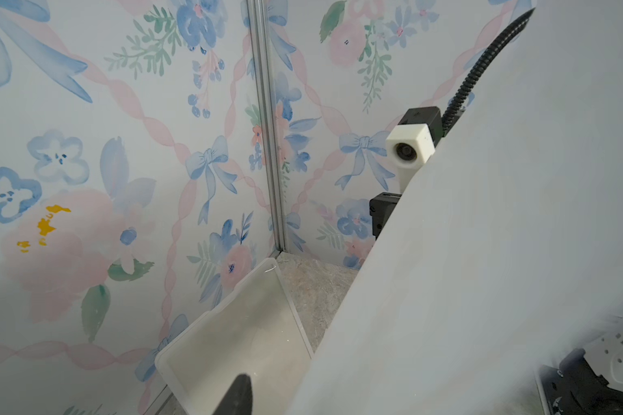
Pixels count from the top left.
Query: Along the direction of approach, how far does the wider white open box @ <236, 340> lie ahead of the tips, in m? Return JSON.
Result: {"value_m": 0.245}
